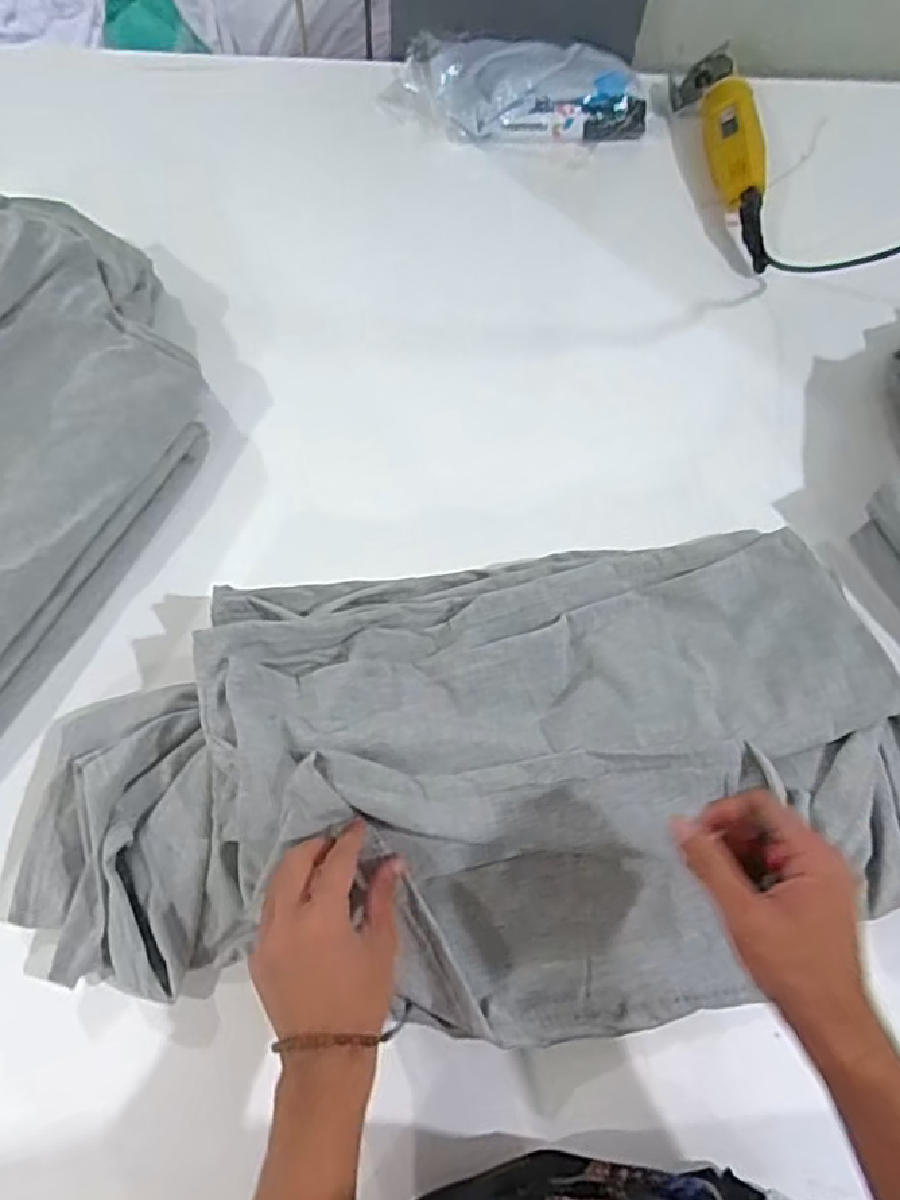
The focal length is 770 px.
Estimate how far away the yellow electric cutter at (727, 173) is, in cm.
93.2
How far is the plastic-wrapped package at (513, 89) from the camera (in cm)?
97.0
